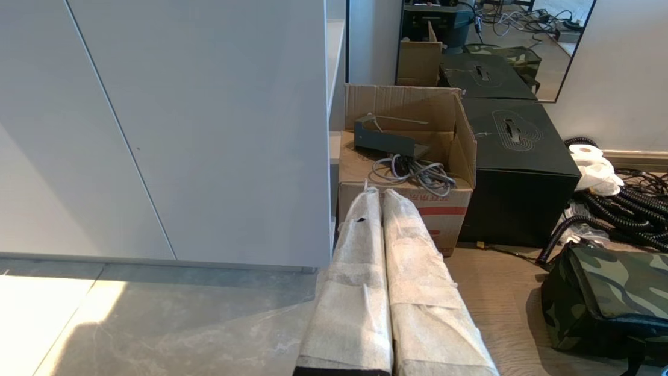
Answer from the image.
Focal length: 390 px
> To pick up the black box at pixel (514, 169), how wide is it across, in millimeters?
238
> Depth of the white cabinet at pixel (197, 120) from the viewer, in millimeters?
615
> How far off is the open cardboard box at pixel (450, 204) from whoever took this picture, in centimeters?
90.5
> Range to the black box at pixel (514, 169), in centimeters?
90.2
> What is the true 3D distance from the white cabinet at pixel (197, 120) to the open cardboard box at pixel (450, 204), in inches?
22.5
